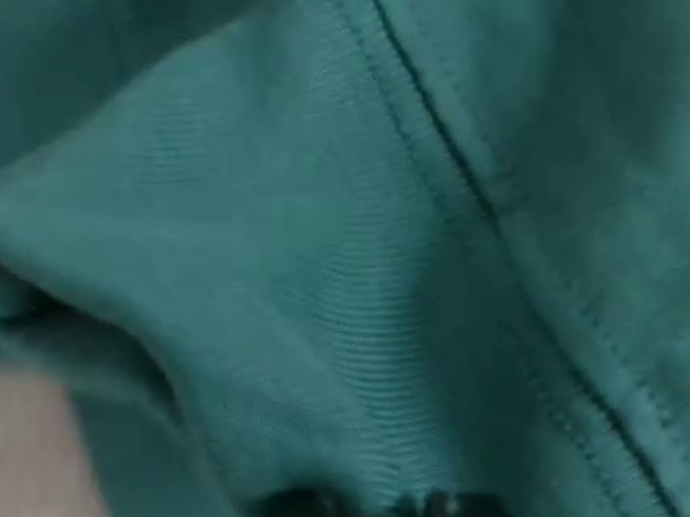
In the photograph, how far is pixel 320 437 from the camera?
0.123m

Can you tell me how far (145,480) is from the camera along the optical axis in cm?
21.2

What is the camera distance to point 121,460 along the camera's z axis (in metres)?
0.211

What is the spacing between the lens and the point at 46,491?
0.214m

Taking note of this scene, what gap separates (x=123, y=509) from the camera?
213 millimetres

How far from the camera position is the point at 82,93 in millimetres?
182
